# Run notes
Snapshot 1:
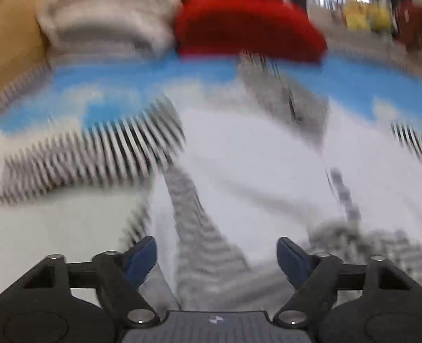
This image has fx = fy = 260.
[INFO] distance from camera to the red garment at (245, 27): 81.3 centimetres
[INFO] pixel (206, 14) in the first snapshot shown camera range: 78.0 centimetres
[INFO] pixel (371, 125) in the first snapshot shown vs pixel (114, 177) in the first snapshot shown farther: pixel (371, 125) in the first snapshot shown
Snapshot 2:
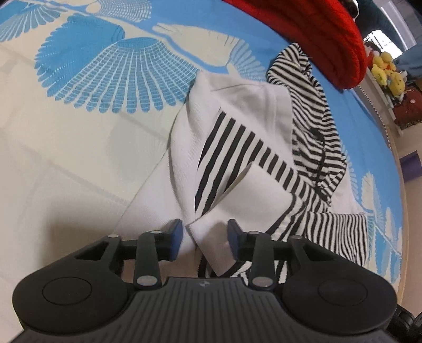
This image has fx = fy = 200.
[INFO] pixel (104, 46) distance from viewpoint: 19.5 centimetres
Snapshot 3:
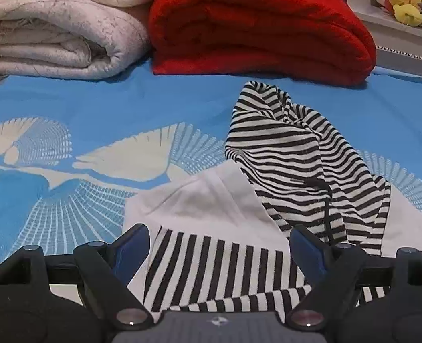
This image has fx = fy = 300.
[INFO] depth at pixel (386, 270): 8.1 centimetres
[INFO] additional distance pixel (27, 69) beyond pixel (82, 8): 9.2 centimetres
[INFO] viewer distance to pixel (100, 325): 5.7 centimetres
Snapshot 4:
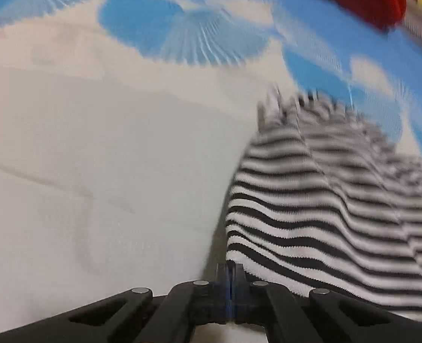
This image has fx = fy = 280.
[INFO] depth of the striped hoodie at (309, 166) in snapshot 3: 41.0 centimetres
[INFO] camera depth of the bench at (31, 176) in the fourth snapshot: 17.4 centimetres
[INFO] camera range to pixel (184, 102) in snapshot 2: 22.8 centimetres
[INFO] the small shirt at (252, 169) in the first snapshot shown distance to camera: 38.8 centimetres
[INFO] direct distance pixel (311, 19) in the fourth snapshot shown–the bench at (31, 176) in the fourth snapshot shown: 53.6 centimetres
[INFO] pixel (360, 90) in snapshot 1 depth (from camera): 73.3 centimetres
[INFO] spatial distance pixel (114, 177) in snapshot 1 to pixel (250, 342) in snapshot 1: 36.7 centimetres
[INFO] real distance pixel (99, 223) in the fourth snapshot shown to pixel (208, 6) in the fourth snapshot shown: 33.5 centimetres
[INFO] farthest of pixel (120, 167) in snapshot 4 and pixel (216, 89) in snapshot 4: pixel (216, 89) in snapshot 4
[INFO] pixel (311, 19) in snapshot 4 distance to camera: 47.3 centimetres
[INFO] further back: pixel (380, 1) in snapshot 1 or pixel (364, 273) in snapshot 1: pixel (380, 1) in snapshot 1
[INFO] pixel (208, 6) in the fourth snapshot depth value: 35.7 centimetres
